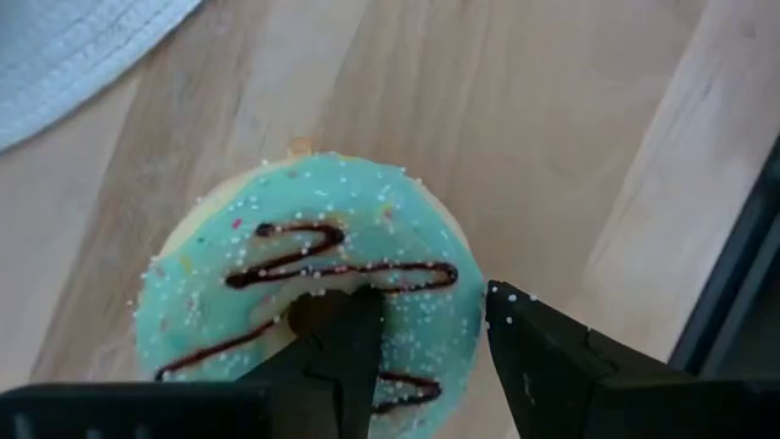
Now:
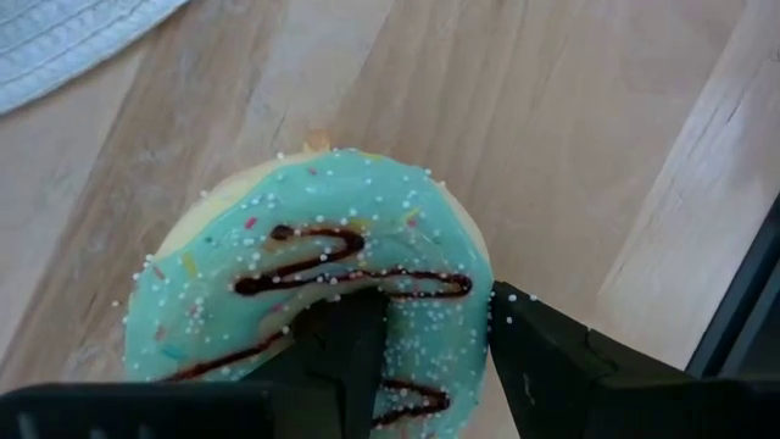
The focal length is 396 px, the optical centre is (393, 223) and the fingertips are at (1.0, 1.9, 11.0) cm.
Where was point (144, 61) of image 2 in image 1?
[140, 85]
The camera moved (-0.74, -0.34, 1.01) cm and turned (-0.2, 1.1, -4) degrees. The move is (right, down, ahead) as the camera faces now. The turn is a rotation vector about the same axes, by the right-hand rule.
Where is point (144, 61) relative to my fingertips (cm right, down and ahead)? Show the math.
Match in image 1: (140, 85)
Lens distortion: small
Without the rotation = (140, 85) rotated by (0.2, -1.1, 4) degrees = (139, 64)
Shift in x = 139 - 144 = -5 px, too small to triangulate
Estimated depth: about 9.0 cm
Right of the camera = (x - centre x) * depth / focal length = (144 - 393) * 9.0 / 396 = -5.7 cm
Down from the camera = (y - centre y) * depth / focal length = (61 - 223) * 9.0 / 396 = -3.7 cm
Offset = (right, down, depth) - fingertips = (-5.7, -3.7, 9.0) - (1.0, 1.9, 11.0) = (-6.7, -5.6, -2.0) cm
Between the fingers? no
